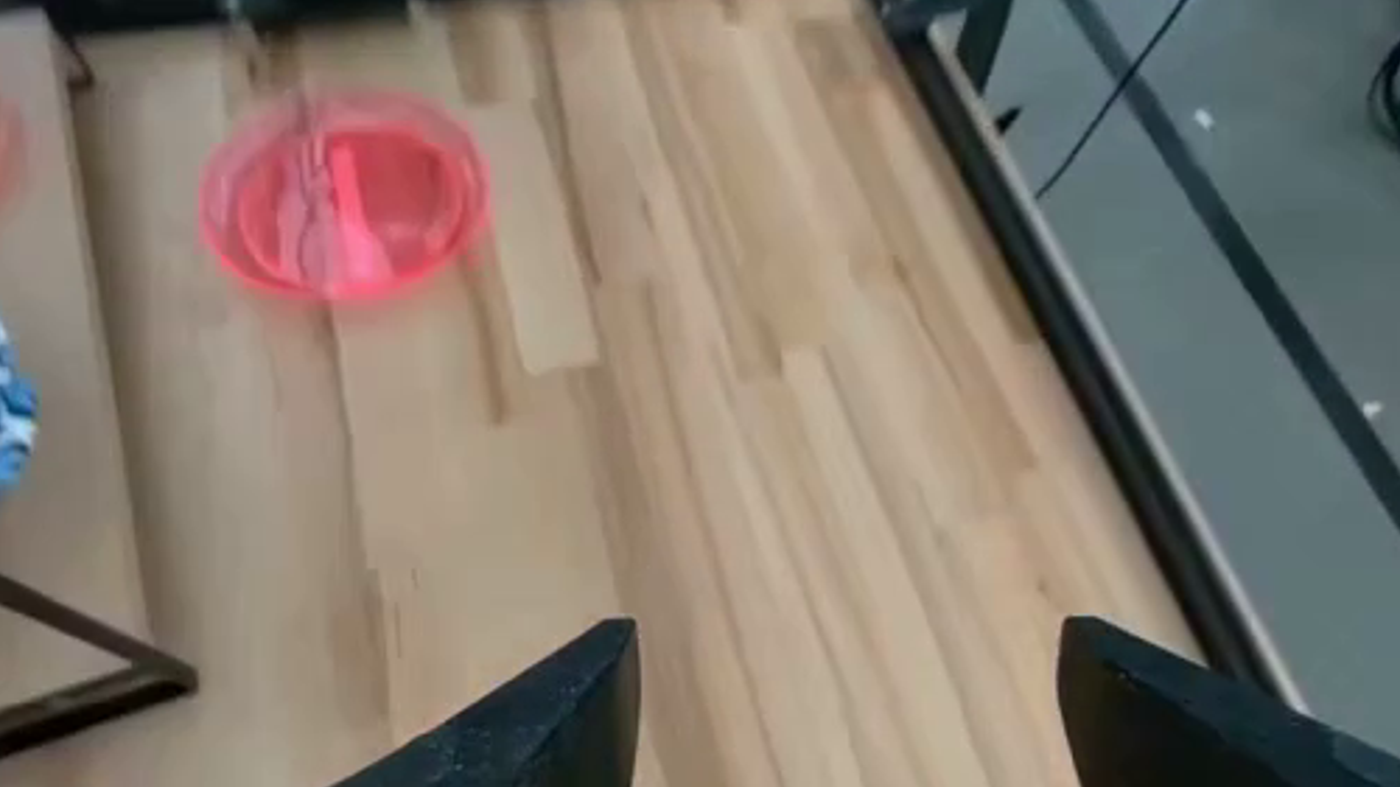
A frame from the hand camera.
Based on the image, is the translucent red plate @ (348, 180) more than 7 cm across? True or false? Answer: true
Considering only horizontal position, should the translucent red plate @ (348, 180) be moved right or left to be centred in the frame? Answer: right
